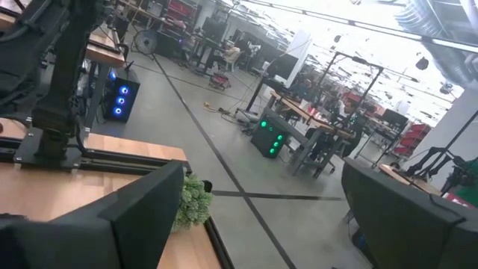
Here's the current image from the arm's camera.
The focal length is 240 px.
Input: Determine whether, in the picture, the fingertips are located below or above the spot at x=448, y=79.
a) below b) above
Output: a
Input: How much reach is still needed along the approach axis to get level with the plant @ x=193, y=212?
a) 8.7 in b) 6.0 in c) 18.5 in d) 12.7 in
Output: d
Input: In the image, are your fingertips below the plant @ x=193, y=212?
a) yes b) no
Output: b
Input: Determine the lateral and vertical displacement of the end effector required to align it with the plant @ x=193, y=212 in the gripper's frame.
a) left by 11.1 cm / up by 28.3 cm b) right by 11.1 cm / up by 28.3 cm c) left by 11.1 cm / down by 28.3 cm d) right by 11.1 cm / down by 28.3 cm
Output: c
